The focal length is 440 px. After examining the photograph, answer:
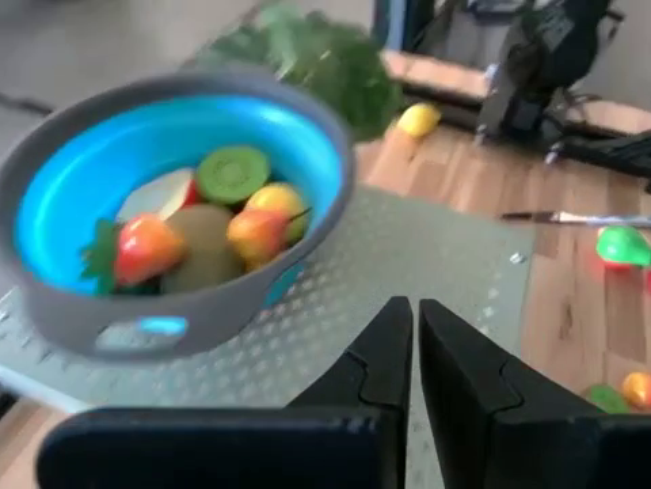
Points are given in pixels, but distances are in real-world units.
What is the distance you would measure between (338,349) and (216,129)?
18.4cm

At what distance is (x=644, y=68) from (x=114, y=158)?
299.9cm

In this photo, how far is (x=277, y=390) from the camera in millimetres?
254

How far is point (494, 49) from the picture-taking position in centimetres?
228.3

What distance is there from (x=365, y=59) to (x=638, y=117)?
1.767 feet

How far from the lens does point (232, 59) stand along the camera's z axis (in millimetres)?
379

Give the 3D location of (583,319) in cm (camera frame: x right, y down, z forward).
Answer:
(27.6, 8.1, 44.1)

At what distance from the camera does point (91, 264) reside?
24.3cm

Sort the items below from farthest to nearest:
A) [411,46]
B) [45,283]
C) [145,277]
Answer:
[411,46] > [145,277] > [45,283]

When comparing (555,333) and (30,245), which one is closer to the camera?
(30,245)

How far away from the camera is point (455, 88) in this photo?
27.93 inches

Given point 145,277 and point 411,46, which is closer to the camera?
point 145,277

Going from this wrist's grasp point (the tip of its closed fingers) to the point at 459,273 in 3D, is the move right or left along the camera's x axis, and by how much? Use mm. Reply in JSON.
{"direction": "right", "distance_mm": 72}

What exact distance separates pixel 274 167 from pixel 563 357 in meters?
0.334

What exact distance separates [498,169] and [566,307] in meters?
0.229

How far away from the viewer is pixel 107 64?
98.19 inches

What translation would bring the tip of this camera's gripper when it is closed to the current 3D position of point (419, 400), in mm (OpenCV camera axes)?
(33, 70, 140)

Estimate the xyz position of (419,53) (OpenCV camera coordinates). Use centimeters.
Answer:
(44.1, -88.8, 201.3)

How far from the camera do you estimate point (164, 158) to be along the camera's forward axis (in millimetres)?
333

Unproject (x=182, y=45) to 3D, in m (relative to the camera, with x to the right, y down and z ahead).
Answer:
(-0.821, -1.151, 2.639)

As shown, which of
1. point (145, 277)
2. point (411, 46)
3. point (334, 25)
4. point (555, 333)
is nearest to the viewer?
point (145, 277)

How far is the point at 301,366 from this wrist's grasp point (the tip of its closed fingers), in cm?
16.7

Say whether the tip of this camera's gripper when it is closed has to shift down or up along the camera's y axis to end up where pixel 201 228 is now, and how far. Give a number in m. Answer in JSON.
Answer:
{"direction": "up", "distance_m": 0.029}

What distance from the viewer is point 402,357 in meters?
0.073

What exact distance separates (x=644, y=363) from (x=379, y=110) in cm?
36.3

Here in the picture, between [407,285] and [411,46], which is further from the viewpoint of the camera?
[411,46]

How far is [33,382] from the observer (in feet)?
0.864
